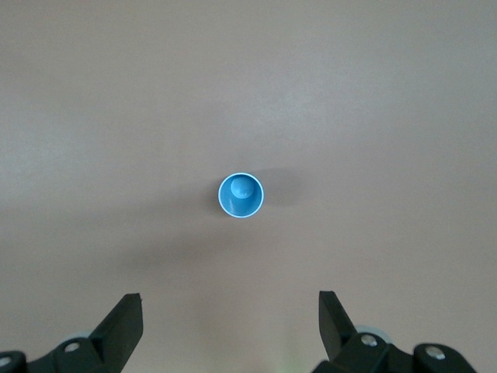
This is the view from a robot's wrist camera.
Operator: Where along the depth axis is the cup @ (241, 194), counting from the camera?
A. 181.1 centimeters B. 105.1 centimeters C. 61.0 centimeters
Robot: C
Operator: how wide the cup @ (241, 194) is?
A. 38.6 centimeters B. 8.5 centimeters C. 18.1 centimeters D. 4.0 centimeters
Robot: B
